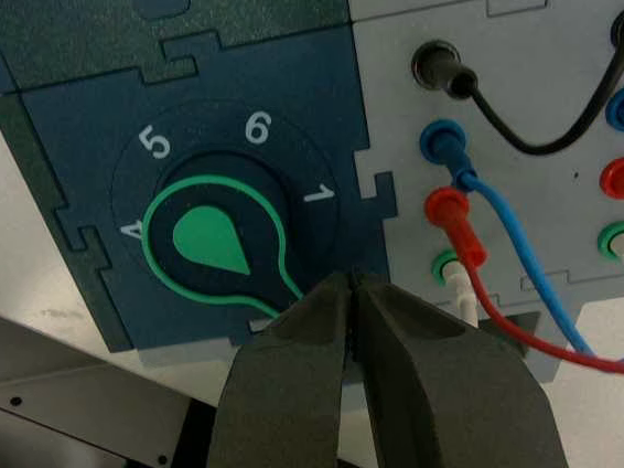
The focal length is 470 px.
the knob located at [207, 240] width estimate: 4 centimeters
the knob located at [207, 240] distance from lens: 13 centimeters
